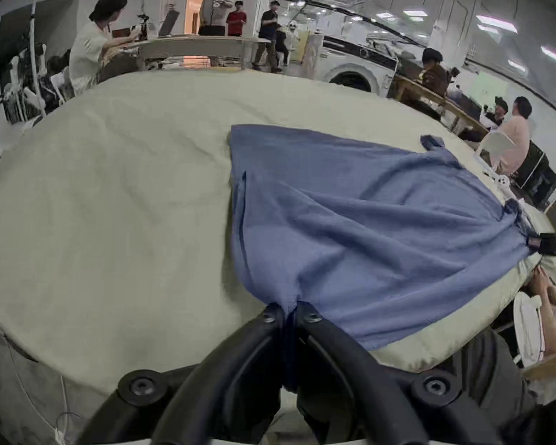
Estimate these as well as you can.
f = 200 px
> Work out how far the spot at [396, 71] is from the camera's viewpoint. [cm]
approx. 107.0 cm
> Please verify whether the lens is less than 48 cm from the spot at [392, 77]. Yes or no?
no
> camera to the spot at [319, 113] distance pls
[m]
approx. 0.414 m
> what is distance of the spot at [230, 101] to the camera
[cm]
approx. 38.4 cm
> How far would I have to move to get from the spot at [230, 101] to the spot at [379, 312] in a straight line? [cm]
approx. 45.3 cm
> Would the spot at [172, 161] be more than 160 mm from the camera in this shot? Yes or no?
yes
